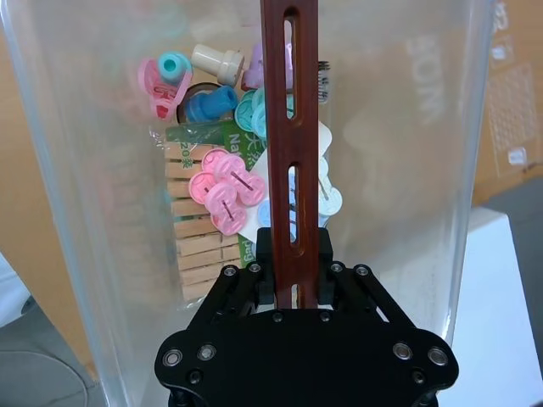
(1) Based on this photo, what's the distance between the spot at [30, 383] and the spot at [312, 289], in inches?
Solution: 44.1 in
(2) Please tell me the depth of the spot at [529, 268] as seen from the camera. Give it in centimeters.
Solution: 114.5 cm
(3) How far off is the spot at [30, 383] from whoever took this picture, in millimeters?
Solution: 915 mm
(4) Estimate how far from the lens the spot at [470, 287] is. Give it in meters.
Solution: 0.415 m
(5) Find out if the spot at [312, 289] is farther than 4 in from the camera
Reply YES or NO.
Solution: YES
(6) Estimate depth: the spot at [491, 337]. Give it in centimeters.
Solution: 44.0 cm
